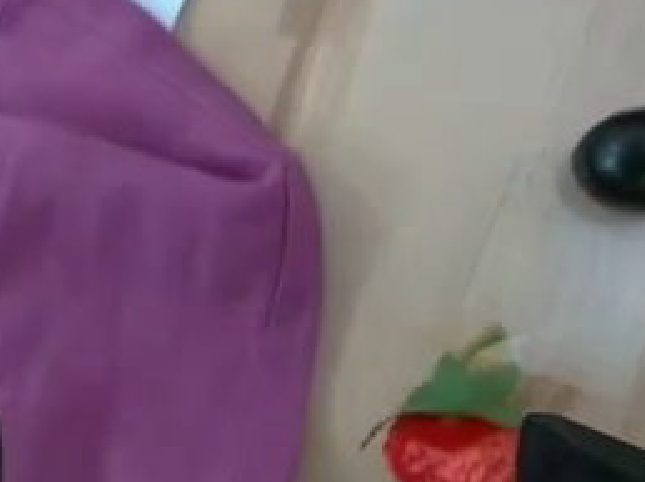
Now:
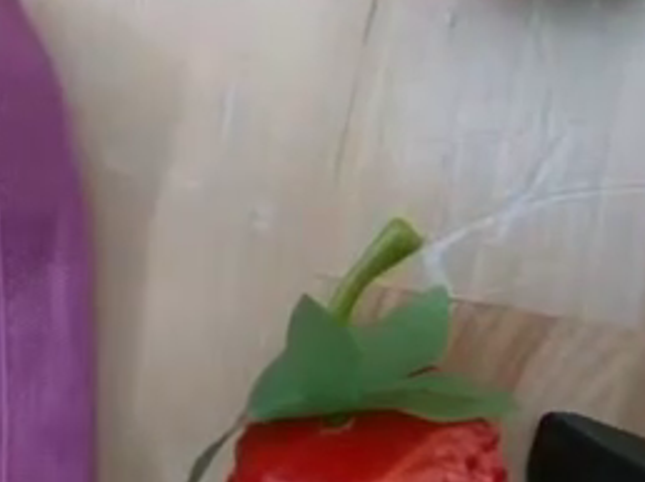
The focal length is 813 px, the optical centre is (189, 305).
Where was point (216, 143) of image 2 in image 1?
[401, 265]
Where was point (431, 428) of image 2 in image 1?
[499, 429]
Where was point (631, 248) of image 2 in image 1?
[627, 359]
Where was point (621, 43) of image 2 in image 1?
[635, 247]
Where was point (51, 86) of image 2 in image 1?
[319, 223]
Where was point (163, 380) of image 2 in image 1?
[350, 390]
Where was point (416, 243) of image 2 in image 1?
[506, 335]
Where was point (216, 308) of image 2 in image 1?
[386, 355]
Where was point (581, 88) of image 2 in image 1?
[610, 267]
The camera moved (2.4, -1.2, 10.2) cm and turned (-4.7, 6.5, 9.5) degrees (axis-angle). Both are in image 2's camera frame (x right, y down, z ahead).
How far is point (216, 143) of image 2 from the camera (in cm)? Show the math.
Match in image 1: (401, 265)
Lens distortion: small
Without the rotation = (401, 265) rotated by (4.7, -6.5, -9.5) degrees = (292, 173)
Shift in x = 292 − 216 = 76 px
Pixels from centre = 292 − 189 = 103 px
Depth = (focal length × move right − pixels from centre × move ahead) / shift = (813 × 2.4 − 103 × 10.2) / 76 = (1951.2 − 1050.6) / 76 = 900.6 / 76 = 11.8 cm
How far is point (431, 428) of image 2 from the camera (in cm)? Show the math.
Match in image 1: (499, 429)
Lens distortion: small
Without the rotation = (499, 429) rotated by (4.7, -6.5, -9.5) degrees = (406, 315)
Shift in y = 315 − 428 = -113 px
Pixels from centre = 315 − 305 = 10 px
Depth = (focal length × move down − pixels from centre × move ahead) / shift = (813 × (-1.2) − 10 × 10.2) / (-113) = (-975.6 − 102) / (-113) = -1077.6 / (-113) = 9.5 cm
